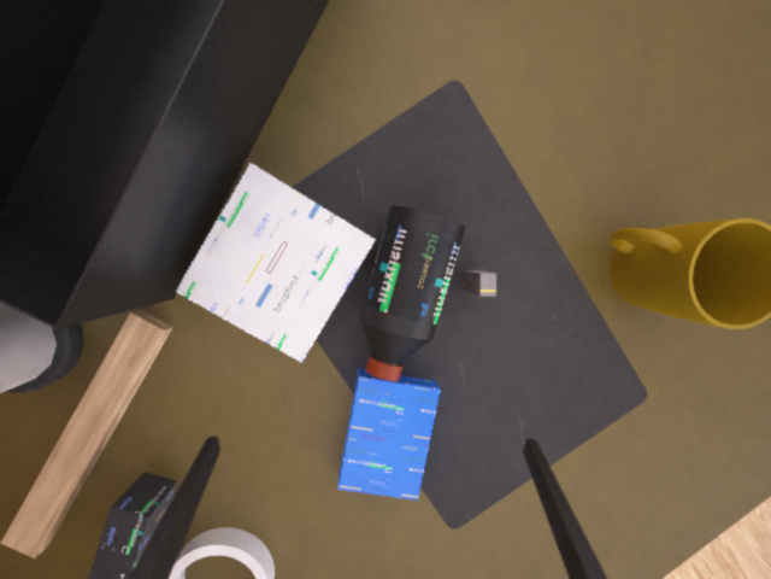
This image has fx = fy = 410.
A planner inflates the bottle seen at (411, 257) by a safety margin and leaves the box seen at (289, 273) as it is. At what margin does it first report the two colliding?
About 0.2 inches.
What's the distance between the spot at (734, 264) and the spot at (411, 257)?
About 11.0 inches.
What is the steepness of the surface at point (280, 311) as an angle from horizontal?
About 0°.
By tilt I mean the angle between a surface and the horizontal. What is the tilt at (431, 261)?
About 14°.
